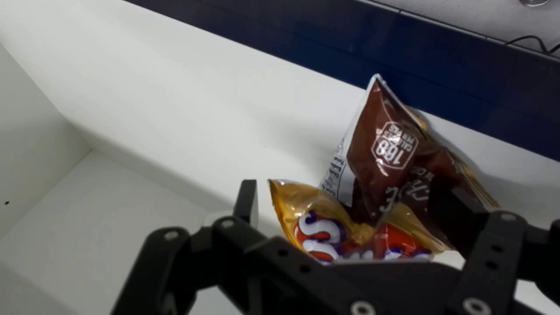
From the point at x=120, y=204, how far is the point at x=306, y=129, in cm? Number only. 37.1
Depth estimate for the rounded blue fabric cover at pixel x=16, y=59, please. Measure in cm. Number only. No rounded blue fabric cover in this image
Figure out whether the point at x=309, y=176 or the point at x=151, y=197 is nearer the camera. point at x=309, y=176
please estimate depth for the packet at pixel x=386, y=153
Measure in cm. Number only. 15.4
